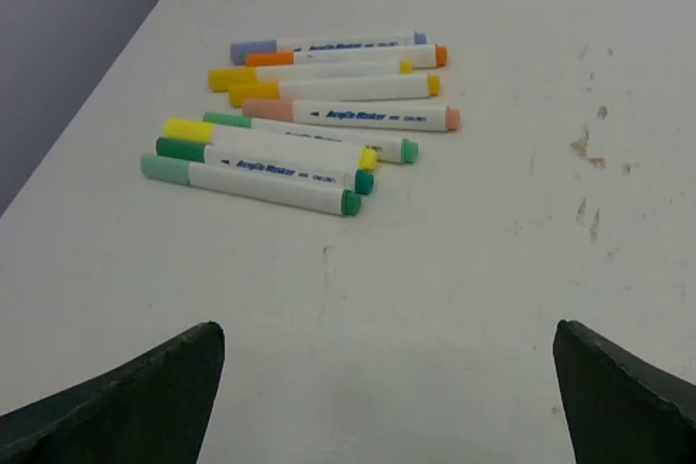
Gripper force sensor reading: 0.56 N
1. Compute the distance from the fingertips to the blue-grey cap near (x=255, y=49). No need to be exact. Say it as you would aloud.
two hundred sixty-three millimetres
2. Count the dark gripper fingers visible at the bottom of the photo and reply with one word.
Two
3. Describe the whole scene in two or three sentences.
A group of markers with white barrels and colourful caps lies on a pale surface with some scuffs and stains. The caps include blue-grey, orange, yellow, peach and green shades. Dark gripper fingers reach in from the lower corners of the view.
4. If the gripper were to line up with the yellow cap near (x=188, y=129), would it shift left or right?
left
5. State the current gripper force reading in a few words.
0.56 N
6. What distance separates the yellow cap near (x=188, y=129) from the camera? No need to be exact. Say it as you would aloud.
three hundred four millimetres
7. How far should you strafe to line up with the mint green cap near (x=174, y=166)? No need to be exact. Say it as you would aloud.
left by one hundred twenty-four millimetres
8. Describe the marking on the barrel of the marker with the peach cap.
Printed blue lettering
